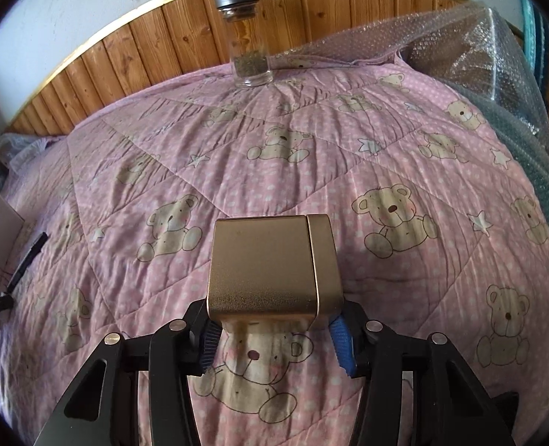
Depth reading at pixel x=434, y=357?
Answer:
2.1 inches
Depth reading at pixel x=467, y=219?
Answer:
5.3 inches
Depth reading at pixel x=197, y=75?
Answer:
15.6 inches
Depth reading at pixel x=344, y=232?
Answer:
5.8 inches
